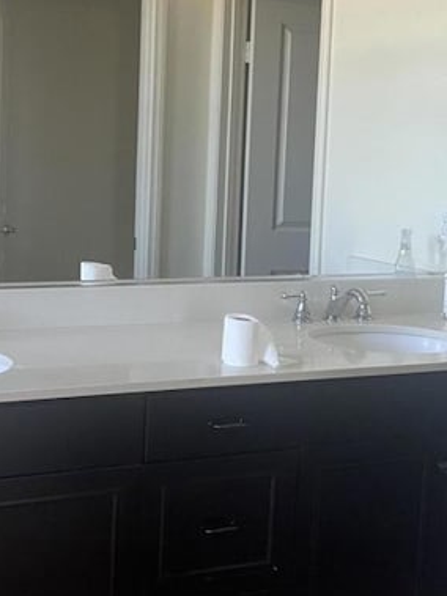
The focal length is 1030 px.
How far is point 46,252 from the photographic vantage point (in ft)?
8.20

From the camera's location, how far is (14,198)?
245 centimetres

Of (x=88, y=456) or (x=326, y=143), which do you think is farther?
(x=326, y=143)

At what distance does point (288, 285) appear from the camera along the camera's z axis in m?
2.84

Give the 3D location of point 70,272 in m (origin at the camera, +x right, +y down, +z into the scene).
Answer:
(-0.38, -0.06, 2.53)

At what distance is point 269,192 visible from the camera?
2.84 meters

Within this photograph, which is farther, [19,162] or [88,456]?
[19,162]

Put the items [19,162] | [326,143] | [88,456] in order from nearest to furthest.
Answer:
[88,456], [19,162], [326,143]

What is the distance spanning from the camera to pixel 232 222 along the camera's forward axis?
277 cm

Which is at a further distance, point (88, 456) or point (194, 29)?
point (194, 29)

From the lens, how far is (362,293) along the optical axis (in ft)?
9.65

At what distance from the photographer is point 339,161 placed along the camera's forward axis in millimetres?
2945

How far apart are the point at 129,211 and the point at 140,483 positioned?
791mm

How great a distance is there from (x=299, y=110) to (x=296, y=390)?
958 mm

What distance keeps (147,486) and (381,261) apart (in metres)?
1.22

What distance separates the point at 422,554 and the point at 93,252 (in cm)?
106

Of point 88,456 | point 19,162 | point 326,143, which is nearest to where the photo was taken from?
point 88,456

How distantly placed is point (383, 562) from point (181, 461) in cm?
60

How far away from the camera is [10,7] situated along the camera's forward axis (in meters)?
2.39

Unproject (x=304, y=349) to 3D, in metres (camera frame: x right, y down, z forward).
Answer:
(0.19, 0.12, 2.49)

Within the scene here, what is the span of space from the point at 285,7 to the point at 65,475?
146 cm

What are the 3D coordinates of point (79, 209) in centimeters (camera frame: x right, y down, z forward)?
(-36, -22, 253)

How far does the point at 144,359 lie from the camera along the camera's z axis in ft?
7.33
